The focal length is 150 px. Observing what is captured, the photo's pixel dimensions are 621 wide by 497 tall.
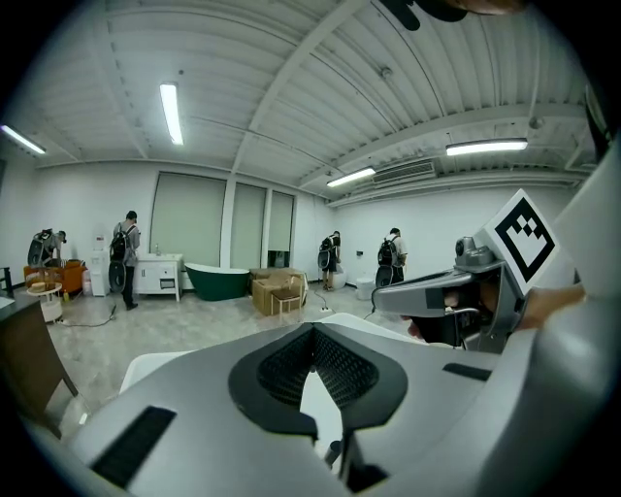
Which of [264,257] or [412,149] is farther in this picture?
[264,257]

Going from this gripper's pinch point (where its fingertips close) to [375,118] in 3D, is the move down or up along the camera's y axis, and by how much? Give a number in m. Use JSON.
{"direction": "up", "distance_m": 1.827}

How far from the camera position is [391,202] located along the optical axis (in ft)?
10.99

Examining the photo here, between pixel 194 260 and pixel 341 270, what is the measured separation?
3.64 meters

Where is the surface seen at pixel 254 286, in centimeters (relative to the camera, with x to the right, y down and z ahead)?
(-98.8, 66.4, 247.0)

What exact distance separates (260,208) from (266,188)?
0.53m

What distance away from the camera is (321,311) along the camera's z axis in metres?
2.52

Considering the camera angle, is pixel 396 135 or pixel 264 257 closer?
pixel 396 135

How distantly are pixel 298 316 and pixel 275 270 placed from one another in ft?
3.95

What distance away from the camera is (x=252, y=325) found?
1858 millimetres

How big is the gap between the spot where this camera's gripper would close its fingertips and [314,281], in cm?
451.2

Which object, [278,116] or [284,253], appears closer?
[278,116]

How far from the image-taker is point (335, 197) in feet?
14.32

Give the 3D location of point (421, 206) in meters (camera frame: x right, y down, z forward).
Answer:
(2.524, -0.985, 2.797)

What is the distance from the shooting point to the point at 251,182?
324.9cm

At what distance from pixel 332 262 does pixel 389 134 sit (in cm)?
305.0

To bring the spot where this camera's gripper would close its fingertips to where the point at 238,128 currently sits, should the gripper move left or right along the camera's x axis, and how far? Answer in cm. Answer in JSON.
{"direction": "left", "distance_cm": 100.2}

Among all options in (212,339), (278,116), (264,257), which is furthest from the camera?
(264,257)

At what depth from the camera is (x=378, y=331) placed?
0.97 metres

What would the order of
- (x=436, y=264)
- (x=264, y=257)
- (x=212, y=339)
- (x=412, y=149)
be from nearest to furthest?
(x=212, y=339)
(x=412, y=149)
(x=436, y=264)
(x=264, y=257)

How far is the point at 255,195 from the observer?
3426 millimetres

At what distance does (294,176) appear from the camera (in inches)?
137.86

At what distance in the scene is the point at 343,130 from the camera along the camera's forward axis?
6.009 feet

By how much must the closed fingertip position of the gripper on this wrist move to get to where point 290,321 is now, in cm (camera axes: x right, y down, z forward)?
(-30.6, 104.0, 196.4)

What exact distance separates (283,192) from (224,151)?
177.2cm

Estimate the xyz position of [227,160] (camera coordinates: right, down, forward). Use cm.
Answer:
(-180.9, -194.6, 267.0)

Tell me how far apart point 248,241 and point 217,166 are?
184.5cm
